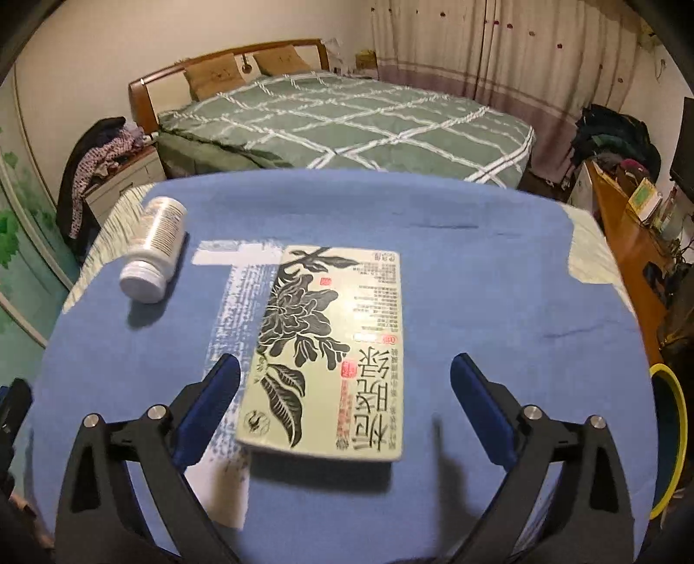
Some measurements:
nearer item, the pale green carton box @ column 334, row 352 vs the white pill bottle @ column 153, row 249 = pale green carton box
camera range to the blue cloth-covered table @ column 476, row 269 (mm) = 190
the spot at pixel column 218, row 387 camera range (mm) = 88
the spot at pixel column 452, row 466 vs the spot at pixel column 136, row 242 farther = spot at pixel column 136, row 242
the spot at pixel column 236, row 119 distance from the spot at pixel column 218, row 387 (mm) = 1454
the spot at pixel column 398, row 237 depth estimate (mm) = 212
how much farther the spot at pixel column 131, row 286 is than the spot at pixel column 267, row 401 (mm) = 50
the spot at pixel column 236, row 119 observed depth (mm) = 1114
